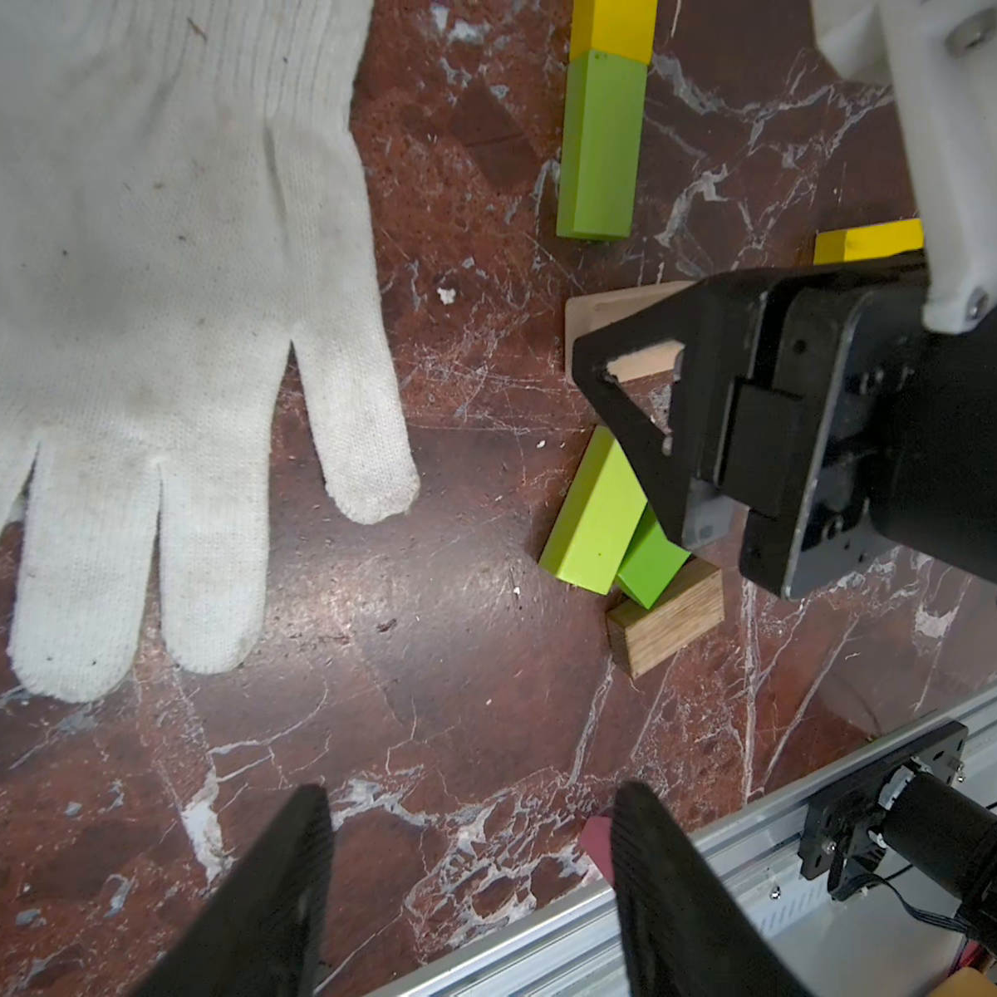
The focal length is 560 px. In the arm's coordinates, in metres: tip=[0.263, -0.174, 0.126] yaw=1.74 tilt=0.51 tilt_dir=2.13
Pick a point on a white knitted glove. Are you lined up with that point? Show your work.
White knitted glove: pixel (84, 247)
Spot straight below the gripper: (318, 565)
Offset right in the picture ≈ -0.051 m
Offset up in the picture ≈ 0.092 m
Picture right, in the arm's axes = (cos(yaw), sin(yaw)) = (cos(1.74), sin(1.74)) = (-0.168, 0.986)
Picture up, in the arm's axes = (-sin(yaw), cos(yaw)) = (-0.986, -0.168)
Move = offset right × picture right + offset up × picture up = -0.051 × (-0.168, 0.986) + 0.092 × (-0.986, -0.168) = (-0.082, -0.066) m
New position = tip + move = (0.263, -0.174) + (-0.082, -0.066) = (0.181, -0.240) m
Length of the move = √((-0.082)² + (-0.066)²) = 0.105 m
Lined up (within 0.02 m)? 0.105 ≥ 0.02, so no
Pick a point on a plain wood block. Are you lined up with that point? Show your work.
Plain wood block: pixel (655, 631)
Spot straight below the gripper: (318, 565)
Offset right in the picture ≈ 0.146 m
Offset up in the picture ≈ -0.052 m
Picture right, in the arm's axes = (cos(yaw), sin(yaw)) = (cos(1.74), sin(1.74)) = (-0.168, 0.986)
Picture up, in the arm's axes = (-sin(yaw), cos(yaw)) = (-0.986, -0.168)
Move = offset right × picture right + offset up × picture up = 0.146 × (-0.168, 0.986) + (-0.052) × (-0.986, -0.168) = (0.027, 0.153) m
New position = tip + move = (0.263, -0.174) + (0.027, 0.153) = (0.290, -0.021) m
Length of the move = √(0.027² + 0.153²) = 0.155 m
Lined up (within 0.02 m)? 0.155 ≥ 0.02, so no
